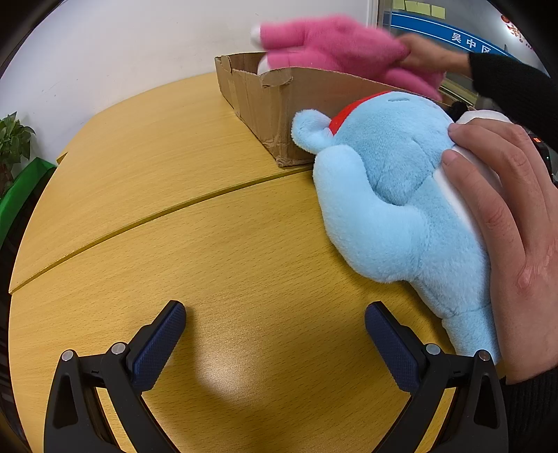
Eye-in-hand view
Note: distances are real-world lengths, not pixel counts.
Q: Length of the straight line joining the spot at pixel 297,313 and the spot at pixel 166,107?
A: It comes to 450 millimetres.
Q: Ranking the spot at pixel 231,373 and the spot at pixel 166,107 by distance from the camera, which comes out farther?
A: The spot at pixel 166,107 is further.
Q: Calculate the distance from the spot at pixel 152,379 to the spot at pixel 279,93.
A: That's roughly 205 millimetres.
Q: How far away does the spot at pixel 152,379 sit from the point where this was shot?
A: Around 63 millimetres.
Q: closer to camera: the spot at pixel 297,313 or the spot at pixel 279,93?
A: The spot at pixel 297,313, I think.
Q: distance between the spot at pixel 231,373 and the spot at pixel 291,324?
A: Best guess: 43 millimetres.
